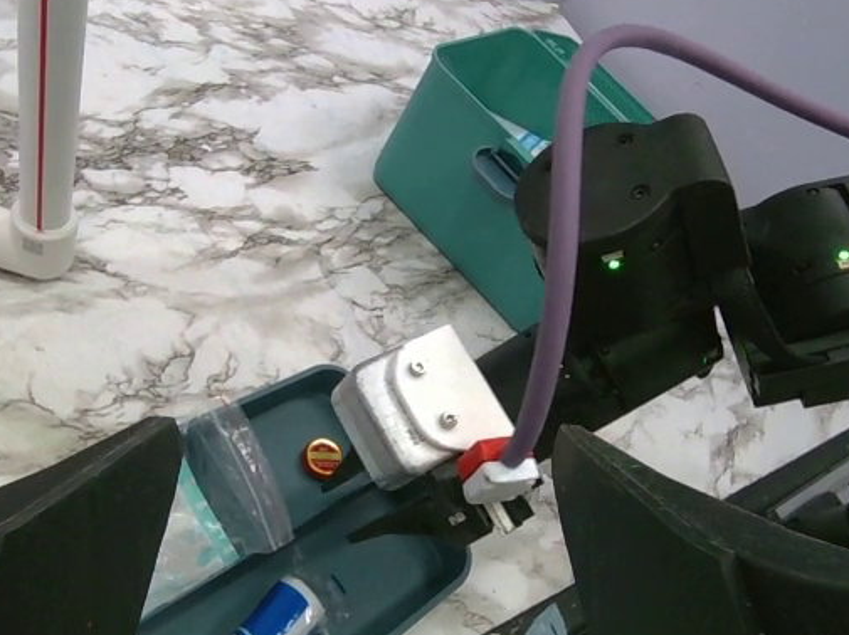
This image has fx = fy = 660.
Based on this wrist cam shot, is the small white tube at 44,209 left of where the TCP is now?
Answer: yes
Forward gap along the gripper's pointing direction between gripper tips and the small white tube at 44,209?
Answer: 0.196 m
